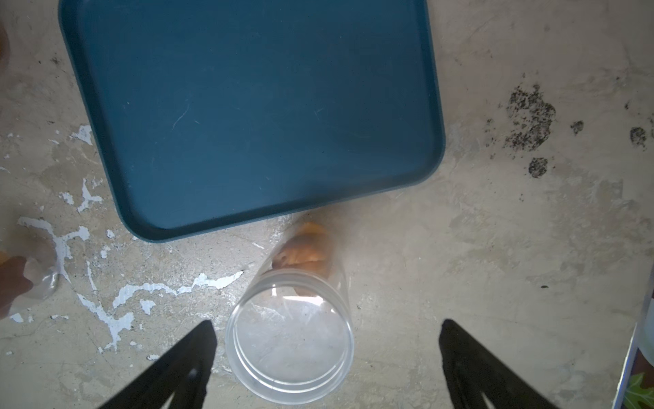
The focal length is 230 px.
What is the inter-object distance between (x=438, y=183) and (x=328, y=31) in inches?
6.51

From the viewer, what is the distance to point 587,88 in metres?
0.213

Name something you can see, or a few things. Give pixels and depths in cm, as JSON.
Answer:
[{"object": "jar", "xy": [290, 353], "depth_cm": 11.7}, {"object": "tray", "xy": [247, 106], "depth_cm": 21.2}]

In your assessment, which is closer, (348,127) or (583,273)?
(348,127)

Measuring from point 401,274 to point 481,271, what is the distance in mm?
82

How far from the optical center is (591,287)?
0.775 ft

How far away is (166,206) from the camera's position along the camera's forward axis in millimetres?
223

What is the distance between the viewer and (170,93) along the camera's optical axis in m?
0.211

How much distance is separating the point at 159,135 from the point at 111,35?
89 mm

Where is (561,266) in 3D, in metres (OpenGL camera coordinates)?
(0.241, -0.060, -0.233)

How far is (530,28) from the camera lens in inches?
8.14

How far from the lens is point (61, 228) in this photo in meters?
0.229

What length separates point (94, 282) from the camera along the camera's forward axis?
0.236 m

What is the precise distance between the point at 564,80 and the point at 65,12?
44.6 cm

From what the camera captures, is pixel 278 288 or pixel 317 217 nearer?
pixel 278 288

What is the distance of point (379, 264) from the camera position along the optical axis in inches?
9.18

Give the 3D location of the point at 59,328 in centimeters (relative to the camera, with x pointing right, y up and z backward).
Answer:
(-28.2, -12.3, -24.3)
